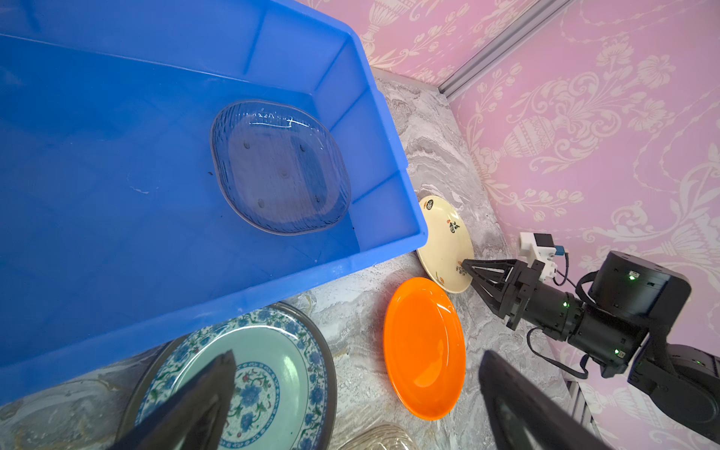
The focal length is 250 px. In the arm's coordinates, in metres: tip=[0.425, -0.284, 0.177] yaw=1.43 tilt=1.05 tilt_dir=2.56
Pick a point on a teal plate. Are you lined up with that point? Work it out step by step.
Teal plate: pixel (249, 389)
Spot straight below the gripper: (244, 355)
Error right in the picture ≈ 0.008 m
Error up in the picture ≈ -0.024 m
Picture right, in the arm's axes = (cos(yaw), sin(yaw)) = (cos(1.43), sin(1.43)) = (0.140, 0.990)
Picture up, in the arm's axes = (-sin(yaw), cos(yaw)) = (-0.990, 0.140)
Move = error right × picture right + error up × picture up = 0.008 × (0.140, 0.990) + (-0.024) × (-0.990, 0.140) = (0.025, 0.005) m
Target = tip + move = (0.425, -0.284) + (0.025, 0.005) = (0.450, -0.279) m
Length of the move = √(0.025² + 0.005²) = 0.025 m
Lined up (within 0.02 m)? 0.025 ≥ 0.02, so no
